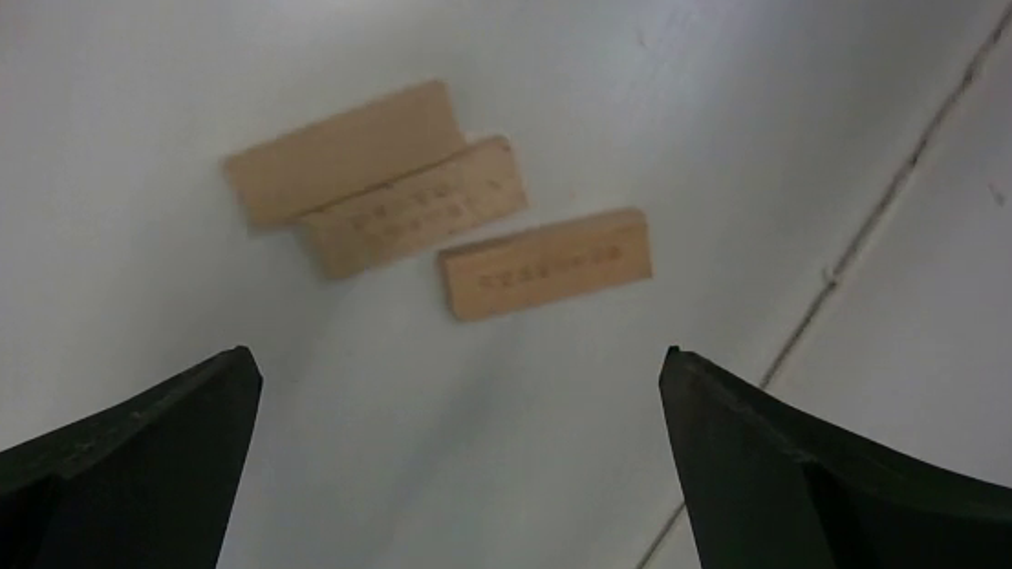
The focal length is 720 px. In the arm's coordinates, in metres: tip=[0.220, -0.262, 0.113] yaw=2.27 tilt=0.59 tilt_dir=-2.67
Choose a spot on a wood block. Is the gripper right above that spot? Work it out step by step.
Wood block: pixel (584, 255)
Going straight down, the gripper lands at: (422, 250)
Gap right in the image ≈ 0.057 m
Gap up in the image ≈ -0.005 m
Image right, in the arm's axes = (cos(yaw), sin(yaw)) = (cos(2.27), sin(2.27)) = (-0.644, 0.765)
Image up, in the arm's axes = (-sin(yaw), cos(yaw)) = (-0.765, -0.644)
Move = gap right * image right + gap up * image up = 0.057 * (-0.644, 0.765) + (-0.005) * (-0.765, -0.644) = (-0.033, 0.047) m
New position = tip + move = (0.220, -0.262) + (-0.033, 0.047) = (0.187, -0.215) m
Length of the move = sqrt((-0.033)^2 + 0.047^2) = 0.057 m
Lined up (within 0.02 m)? 0.057 >= 0.02, so no
